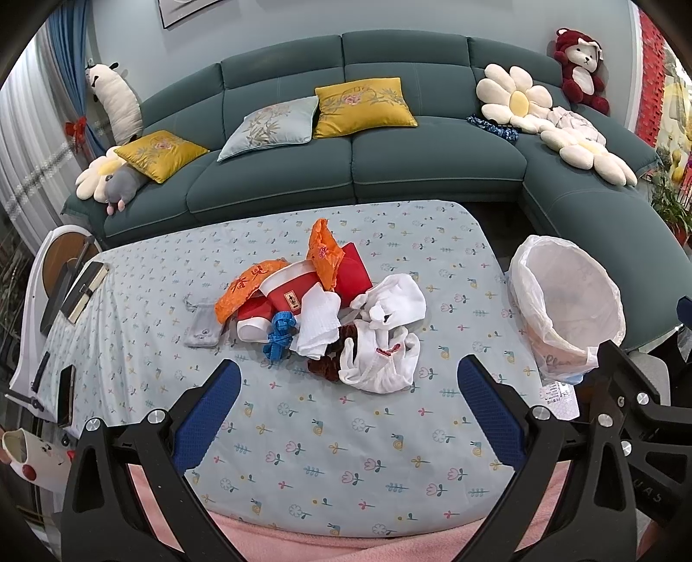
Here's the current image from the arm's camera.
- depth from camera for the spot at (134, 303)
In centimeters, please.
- Somewhere near 46.7 cm.
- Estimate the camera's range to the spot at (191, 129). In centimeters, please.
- About 121.5 cm from the camera.
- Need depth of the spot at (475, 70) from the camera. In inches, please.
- About 39.6 in.
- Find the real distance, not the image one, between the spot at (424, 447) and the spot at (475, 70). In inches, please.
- They're about 66.2 in apart.
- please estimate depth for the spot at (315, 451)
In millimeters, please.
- It's roughly 268 mm from the lens.
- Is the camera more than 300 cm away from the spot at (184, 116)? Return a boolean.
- false
